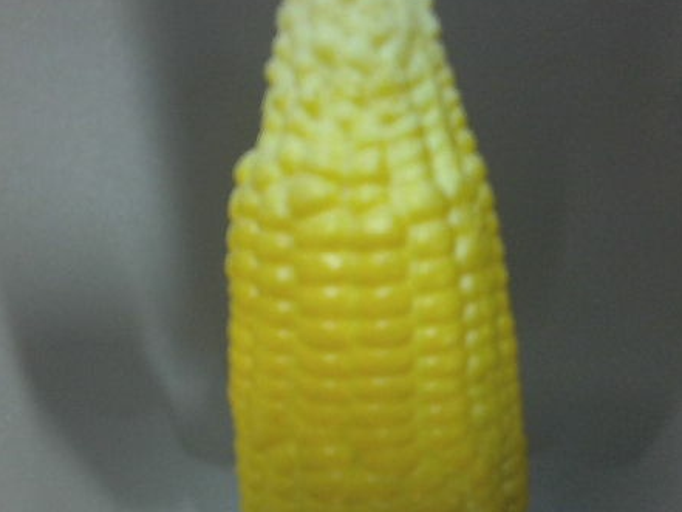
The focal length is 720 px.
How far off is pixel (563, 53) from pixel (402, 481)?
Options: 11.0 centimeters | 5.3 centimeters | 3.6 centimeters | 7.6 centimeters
7.6 centimeters
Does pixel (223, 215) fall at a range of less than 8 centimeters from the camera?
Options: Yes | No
No
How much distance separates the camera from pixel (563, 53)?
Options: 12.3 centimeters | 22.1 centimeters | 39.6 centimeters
12.3 centimeters
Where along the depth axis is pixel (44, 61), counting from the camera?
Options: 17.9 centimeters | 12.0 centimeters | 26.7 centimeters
12.0 centimeters
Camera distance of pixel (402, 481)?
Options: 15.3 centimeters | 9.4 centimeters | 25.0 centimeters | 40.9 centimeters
9.4 centimeters
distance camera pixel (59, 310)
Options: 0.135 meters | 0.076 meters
0.135 meters
